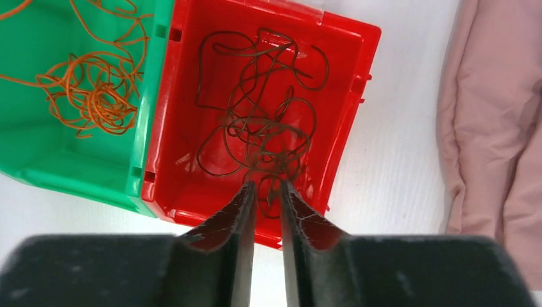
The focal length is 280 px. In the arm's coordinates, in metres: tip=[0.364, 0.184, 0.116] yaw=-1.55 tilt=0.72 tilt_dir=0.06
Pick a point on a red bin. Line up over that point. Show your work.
Red bin: pixel (349, 119)
Going straight down, the gripper lands at: (272, 153)
Gap right in the picture ≈ 0.050 m
Gap up in the picture ≈ 0.034 m
Picture right, in the arm's axes = (cos(yaw), sin(yaw)) = (cos(-1.55), sin(-1.55)) = (0.021, -1.000)
Picture up, in the arm's axes = (-sin(yaw), cos(yaw)) = (1.000, 0.021)
Move = gap right × picture right + gap up × picture up = 0.050 × (0.021, -1.000) + 0.034 × (1.000, 0.021) = (0.035, -0.049) m
New position = tip + move = (0.364, 0.184) + (0.035, -0.049) = (0.399, 0.135) m
Length of the move = √(0.035² + (-0.049)²) = 0.060 m
Lined up before the move (within 0.02 m)? 0.060 ≥ 0.02, so no
